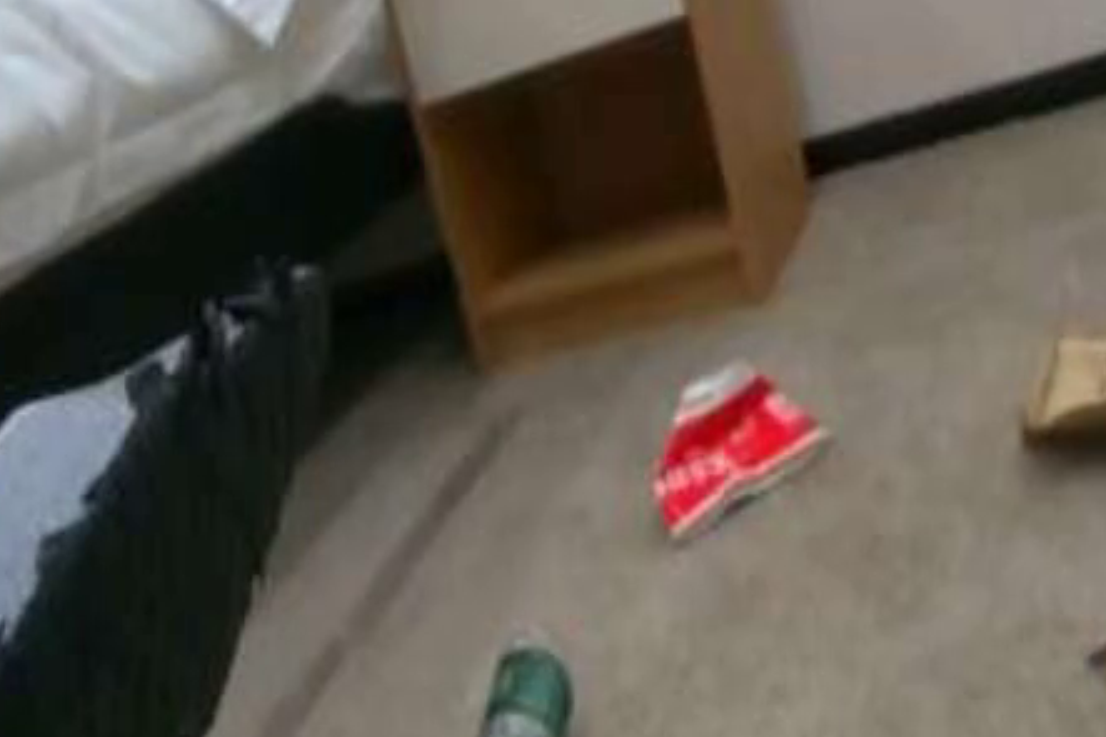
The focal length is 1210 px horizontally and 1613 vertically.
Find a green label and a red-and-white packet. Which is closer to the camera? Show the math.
Green label: at (528, 685), depth ≈ 83.4 cm
Red-and-white packet: at (745, 435), depth ≈ 111.8 cm
Compare the depths: 83.4 < 111.8
Answer: green label
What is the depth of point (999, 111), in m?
1.73
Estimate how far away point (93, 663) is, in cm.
8.1
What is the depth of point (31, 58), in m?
1.05
